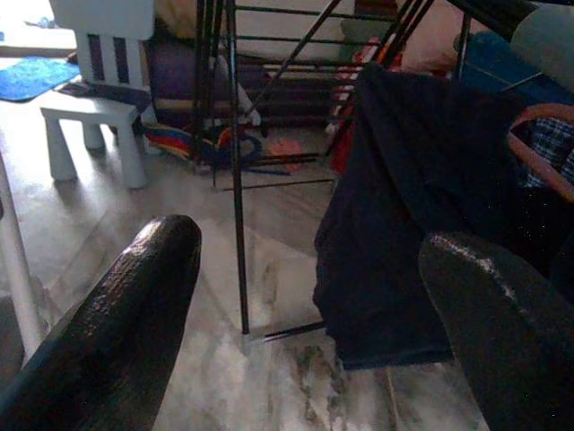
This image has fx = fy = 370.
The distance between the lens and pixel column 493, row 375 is 71 mm.
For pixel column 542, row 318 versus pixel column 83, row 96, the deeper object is pixel column 83, row 96.
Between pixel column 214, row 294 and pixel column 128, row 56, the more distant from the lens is pixel column 128, row 56.
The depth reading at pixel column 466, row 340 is 80 mm.
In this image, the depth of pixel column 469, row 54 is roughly 979 mm.
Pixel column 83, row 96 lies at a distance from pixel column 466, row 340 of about 1398 mm.
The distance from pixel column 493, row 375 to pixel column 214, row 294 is 1005 mm.
